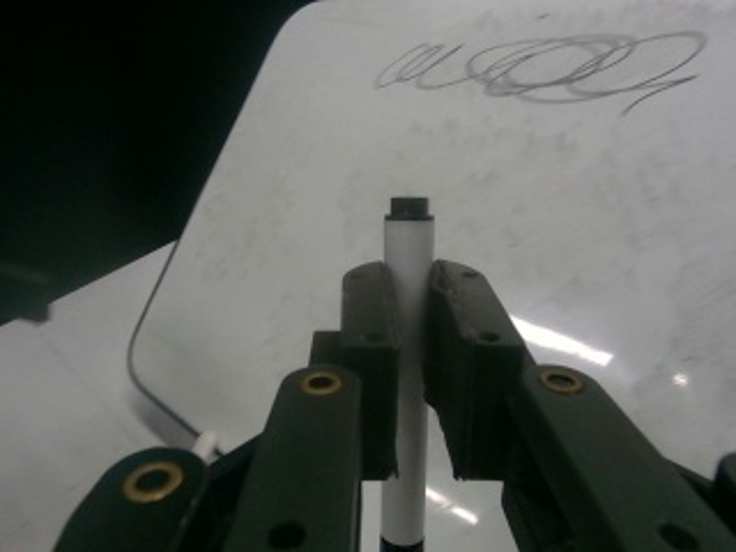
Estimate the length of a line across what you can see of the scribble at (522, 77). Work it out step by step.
Actual size ≈ 15.3 cm
Endpoints: (375, 84), (674, 71)
Apparent size = √((674 − 375)² + (84 − 71)²) = 299 px
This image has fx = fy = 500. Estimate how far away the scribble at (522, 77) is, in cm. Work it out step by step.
Distance from the camera = focal length × actual size / apparent size = 500 × 15.3 / 299 = 25.6 cm
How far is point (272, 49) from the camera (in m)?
0.368
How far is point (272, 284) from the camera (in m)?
0.291
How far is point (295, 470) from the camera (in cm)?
5.5
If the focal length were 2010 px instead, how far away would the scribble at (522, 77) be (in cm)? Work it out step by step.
Distance from the camera = focal length × actual size / apparent size = 2010 × 15.3 / 299 = 102.9 cm
